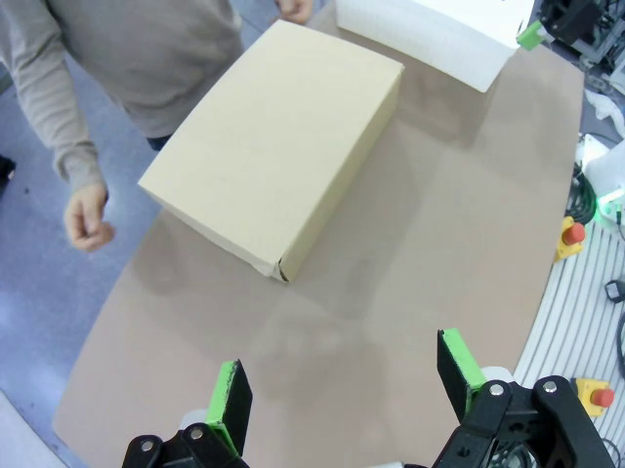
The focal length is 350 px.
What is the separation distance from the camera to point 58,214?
1.456 meters

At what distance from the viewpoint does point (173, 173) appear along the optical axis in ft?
1.322

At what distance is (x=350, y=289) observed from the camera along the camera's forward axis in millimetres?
494

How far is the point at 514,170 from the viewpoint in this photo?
54.3 centimetres

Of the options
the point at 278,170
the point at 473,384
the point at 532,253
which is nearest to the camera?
the point at 473,384

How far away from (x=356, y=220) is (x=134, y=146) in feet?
4.915

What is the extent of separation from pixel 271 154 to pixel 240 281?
18.9cm

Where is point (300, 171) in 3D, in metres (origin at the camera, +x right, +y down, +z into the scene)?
(-0.023, -0.096, 0.405)

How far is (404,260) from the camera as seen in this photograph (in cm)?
50.4

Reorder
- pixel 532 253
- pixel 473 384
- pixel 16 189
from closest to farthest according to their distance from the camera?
pixel 473 384, pixel 532 253, pixel 16 189

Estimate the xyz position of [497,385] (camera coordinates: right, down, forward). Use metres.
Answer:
(0.050, 0.038, 0.086)

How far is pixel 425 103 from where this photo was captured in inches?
22.56

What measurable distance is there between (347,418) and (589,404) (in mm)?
500

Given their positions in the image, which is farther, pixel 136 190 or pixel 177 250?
pixel 136 190

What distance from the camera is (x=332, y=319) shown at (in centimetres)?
48.3

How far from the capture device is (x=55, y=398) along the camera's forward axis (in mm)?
1233

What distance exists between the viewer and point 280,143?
41.4 centimetres

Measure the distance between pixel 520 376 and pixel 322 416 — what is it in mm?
398

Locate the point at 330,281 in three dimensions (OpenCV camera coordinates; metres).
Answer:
(0.015, 0.040, 0.496)

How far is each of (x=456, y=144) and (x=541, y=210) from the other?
0.188 metres

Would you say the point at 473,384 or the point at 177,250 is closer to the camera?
the point at 473,384

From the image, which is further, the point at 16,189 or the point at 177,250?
the point at 16,189

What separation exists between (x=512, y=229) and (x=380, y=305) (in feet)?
0.839
